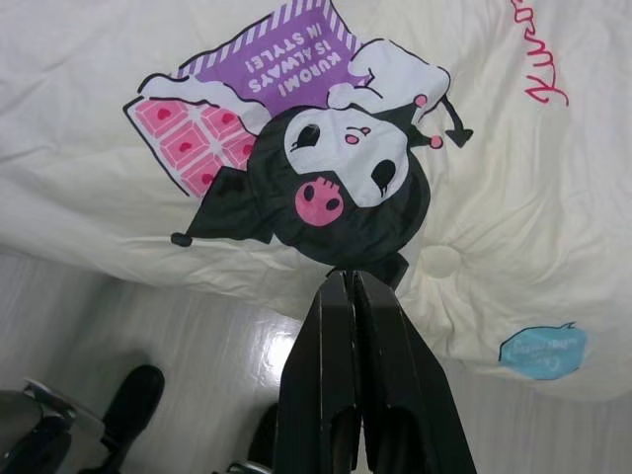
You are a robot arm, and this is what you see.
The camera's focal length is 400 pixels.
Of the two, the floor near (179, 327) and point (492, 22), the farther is the floor near (179, 327).
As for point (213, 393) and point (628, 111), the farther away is point (213, 393).
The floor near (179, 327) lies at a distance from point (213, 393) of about 130 mm.
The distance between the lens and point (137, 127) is 291 mm.
